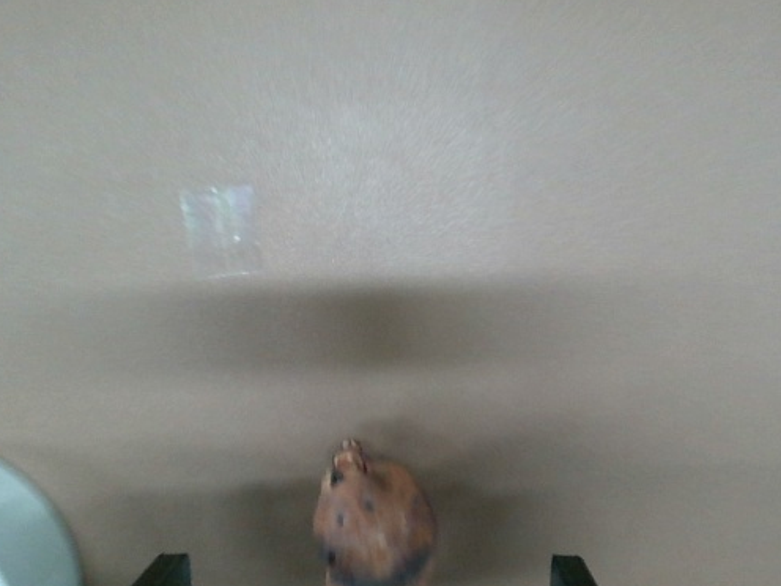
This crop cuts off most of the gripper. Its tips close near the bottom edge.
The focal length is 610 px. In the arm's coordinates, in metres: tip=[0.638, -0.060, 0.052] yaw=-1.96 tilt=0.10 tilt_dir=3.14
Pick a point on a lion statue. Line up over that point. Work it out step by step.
Lion statue: at (372, 577)
Going straight down, the gripper lands at: (372, 569)
Offset right in the picture: about 0.000 m
Offset up in the picture: about 0.007 m
Picture right, in the arm's axes = (cos(yaw), sin(yaw)) = (cos(-1.96), sin(-1.96)) = (-0.379, -0.925)
Picture up, in the arm's axes = (-sin(yaw), cos(yaw)) = (0.925, -0.379)
Move = offset right * picture right + offset up * picture up = 0.000 * (-0.379, -0.925) + 0.007 * (0.925, -0.379) = (0.006, -0.003) m
Target = tip + move = (0.638, -0.060) + (0.006, -0.003) = (0.644, -0.063) m
Length of the move = sqrt(0.006^2 + (-0.003)^2) = 0.007 m
Lined up to begin with (within 0.02 m)? 0.007 < 0.02, so yes
